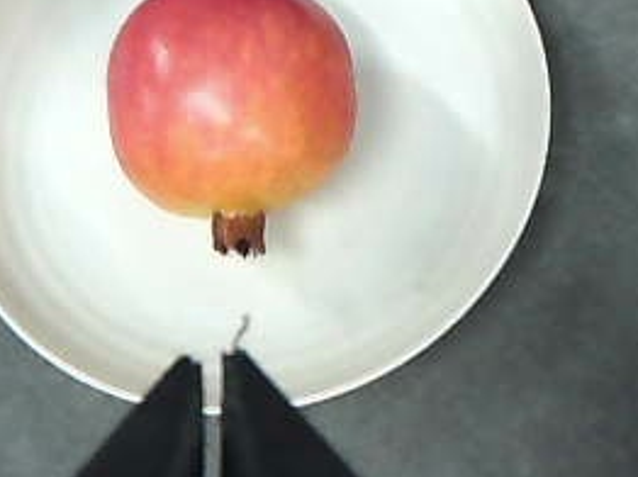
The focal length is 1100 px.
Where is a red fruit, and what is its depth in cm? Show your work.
Position in the image: (232, 71)
Edges: (144, 193), (311, 0)
Apparent size = sqrt((311 - 144)^2 + (193 - 0)^2) = 255 px
Physical size ≈ 7.8 cm
Distance = focal length * physical size / apparent size = 1100 * 7.8 / 255 = 33.6 cm
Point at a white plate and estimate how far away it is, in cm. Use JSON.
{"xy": [115, 283], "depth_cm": 36.5}
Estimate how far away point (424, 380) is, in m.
0.34
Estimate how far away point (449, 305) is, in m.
0.33
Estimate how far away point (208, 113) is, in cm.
31.1
